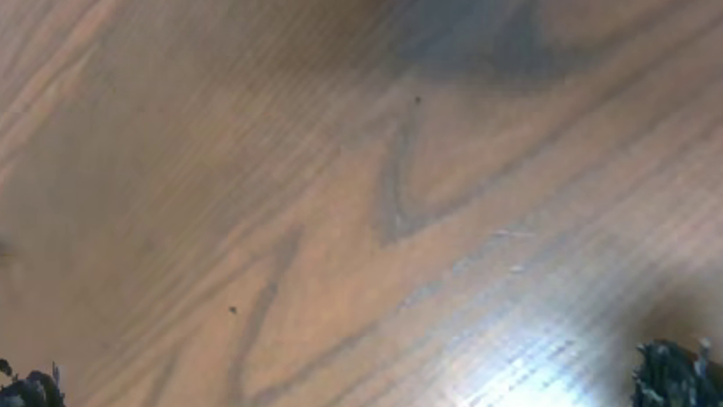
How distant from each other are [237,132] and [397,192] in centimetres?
9.8

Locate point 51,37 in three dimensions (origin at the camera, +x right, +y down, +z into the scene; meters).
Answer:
(-0.206, -0.110, 0.366)

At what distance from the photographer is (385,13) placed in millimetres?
280

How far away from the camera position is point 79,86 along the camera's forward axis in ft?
1.17

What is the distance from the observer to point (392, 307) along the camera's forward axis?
284 mm

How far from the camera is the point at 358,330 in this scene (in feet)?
0.95

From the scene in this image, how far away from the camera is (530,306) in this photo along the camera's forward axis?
0.26 m

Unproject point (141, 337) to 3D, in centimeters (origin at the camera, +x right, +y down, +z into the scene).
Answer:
(-13.6, 8.3, 34.5)

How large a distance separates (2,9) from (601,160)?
15.62 inches

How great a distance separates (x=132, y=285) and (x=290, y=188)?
127 millimetres

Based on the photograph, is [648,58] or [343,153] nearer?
[648,58]

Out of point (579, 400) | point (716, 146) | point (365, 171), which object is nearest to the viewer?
point (716, 146)

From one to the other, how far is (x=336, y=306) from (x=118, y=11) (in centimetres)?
22.5

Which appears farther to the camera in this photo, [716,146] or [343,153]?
[343,153]

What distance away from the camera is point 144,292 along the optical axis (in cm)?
34.2

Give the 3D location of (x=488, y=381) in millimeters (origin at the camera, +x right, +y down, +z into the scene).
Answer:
(59, 83, 268)

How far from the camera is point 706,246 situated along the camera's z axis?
0.767ft

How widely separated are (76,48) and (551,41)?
28.9 cm

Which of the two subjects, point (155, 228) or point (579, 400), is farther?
point (155, 228)

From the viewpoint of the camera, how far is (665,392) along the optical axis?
0.09 meters

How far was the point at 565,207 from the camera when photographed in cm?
25.3

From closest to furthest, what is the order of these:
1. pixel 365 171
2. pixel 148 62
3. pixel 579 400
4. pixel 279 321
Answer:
pixel 579 400 → pixel 365 171 → pixel 279 321 → pixel 148 62

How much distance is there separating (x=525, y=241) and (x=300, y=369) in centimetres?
13.6
